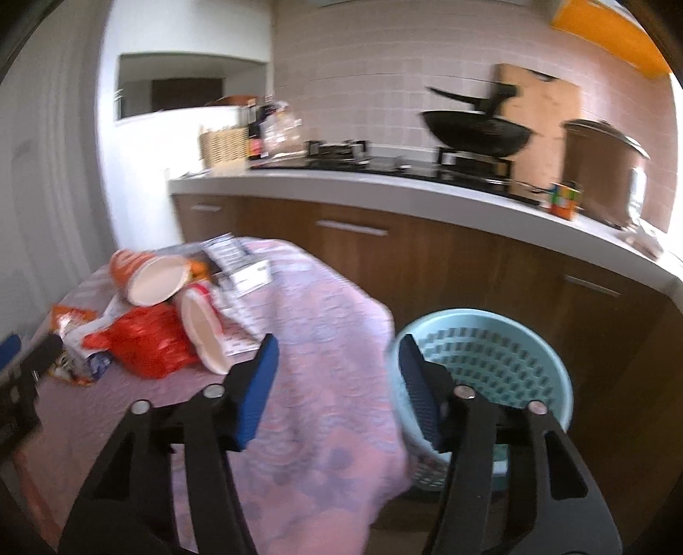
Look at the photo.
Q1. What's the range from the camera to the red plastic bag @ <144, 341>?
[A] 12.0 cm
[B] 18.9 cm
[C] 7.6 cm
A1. B

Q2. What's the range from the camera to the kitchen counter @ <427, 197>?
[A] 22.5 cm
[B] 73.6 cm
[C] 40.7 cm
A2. C

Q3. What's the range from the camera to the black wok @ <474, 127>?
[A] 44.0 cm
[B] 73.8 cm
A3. A

